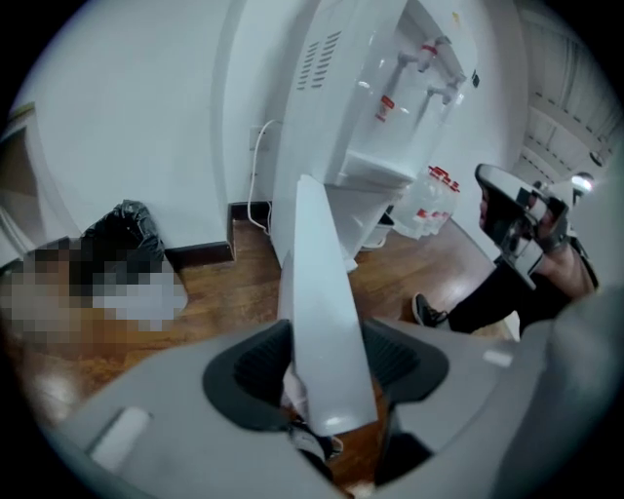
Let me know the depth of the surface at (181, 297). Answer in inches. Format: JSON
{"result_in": 12.8}

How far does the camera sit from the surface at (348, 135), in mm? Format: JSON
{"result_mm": 172}

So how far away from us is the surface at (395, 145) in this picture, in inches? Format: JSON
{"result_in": 9.5}

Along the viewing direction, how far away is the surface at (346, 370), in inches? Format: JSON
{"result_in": 3.2}

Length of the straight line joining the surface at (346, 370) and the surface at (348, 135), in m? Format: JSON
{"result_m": 0.257}

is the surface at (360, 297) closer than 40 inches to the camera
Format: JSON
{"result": true}

